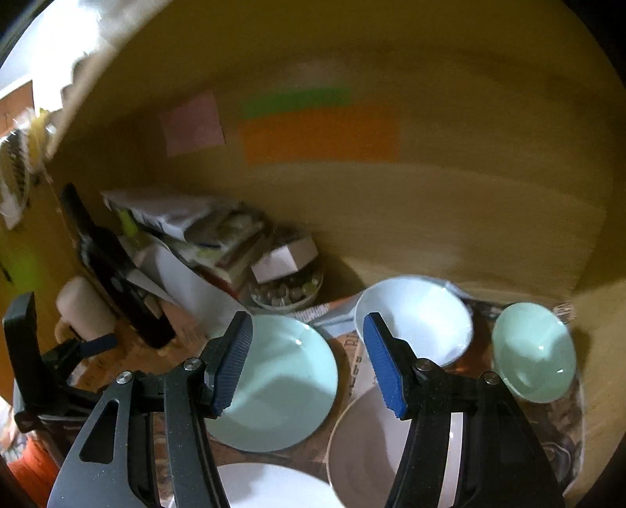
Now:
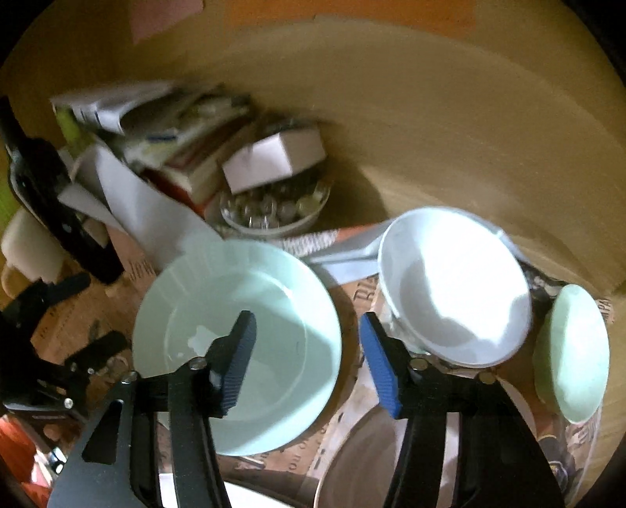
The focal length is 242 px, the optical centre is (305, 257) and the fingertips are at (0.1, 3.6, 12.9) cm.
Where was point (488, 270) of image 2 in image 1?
[439, 312]
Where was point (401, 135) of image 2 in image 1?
[365, 233]
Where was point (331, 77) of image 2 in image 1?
[316, 200]
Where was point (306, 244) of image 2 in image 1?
[310, 313]
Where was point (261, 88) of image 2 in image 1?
[271, 207]
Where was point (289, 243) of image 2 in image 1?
[298, 314]
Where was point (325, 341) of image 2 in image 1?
[326, 371]
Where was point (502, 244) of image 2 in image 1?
[448, 291]
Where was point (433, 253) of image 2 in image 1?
[397, 308]
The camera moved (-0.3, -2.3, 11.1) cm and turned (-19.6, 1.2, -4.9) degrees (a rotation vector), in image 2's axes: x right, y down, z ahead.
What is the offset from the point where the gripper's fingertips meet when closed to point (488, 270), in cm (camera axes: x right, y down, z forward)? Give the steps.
Match in image 1: (439, 312)
Lens distortion: too large to triangulate
Estimated depth: about 17.5 cm
Right of the camera: about 16.7 cm
Down from the camera: about 1.2 cm
Offset = (right, down, depth) - fingertips = (16.7, 1.2, 17.5) - (0.1, 3.6, 12.9) = (16.6, -2.4, 4.6) cm
Between the fingers? no
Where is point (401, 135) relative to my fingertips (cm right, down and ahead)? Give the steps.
Match in image 1: (365, 233)
Lens distortion: too large to triangulate
Estimated depth: about 18.3 cm
Right of the camera: about 8.5 cm
Down from the camera: about -10.9 cm
Offset = (right, down, depth) - fingertips = (8.5, -10.9, 18.3) - (0.1, 3.6, 12.9) = (8.4, -14.5, 5.4) cm
Between the fingers? no
